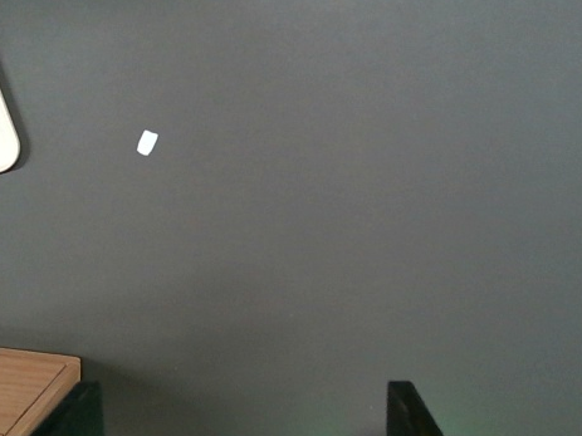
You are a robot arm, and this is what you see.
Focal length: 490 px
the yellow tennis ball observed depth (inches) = Not visible.
